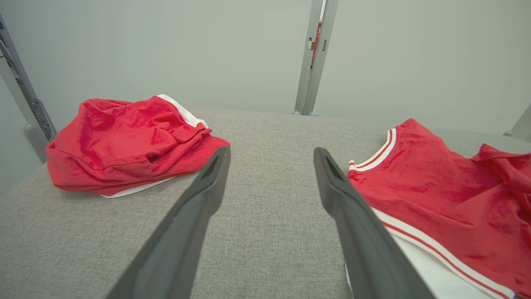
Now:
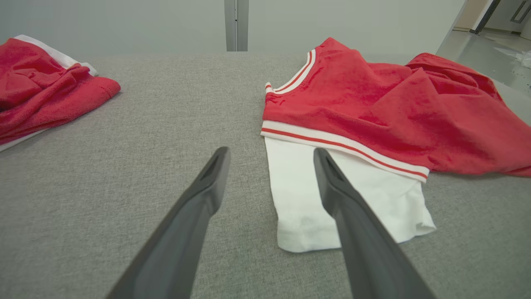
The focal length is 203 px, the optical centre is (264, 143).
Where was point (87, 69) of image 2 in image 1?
[210, 130]
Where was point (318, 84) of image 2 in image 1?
[403, 168]
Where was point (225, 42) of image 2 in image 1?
[294, 102]
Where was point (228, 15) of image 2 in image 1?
[303, 78]
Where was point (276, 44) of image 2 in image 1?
[341, 105]
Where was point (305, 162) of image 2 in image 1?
hidden
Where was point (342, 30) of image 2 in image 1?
[410, 98]
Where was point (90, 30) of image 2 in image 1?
[189, 79]
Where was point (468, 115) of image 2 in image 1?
out of view
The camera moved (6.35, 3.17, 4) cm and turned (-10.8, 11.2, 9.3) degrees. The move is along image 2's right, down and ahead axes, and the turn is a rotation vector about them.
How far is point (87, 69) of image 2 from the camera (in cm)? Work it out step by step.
Match in image 1: (210, 130)
Lens distortion: too large to triangulate
Depth ≈ 22.0 cm
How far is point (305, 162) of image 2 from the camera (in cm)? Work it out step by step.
Match in image 1: hidden, so can't triangulate
Depth ≈ 18.7 cm
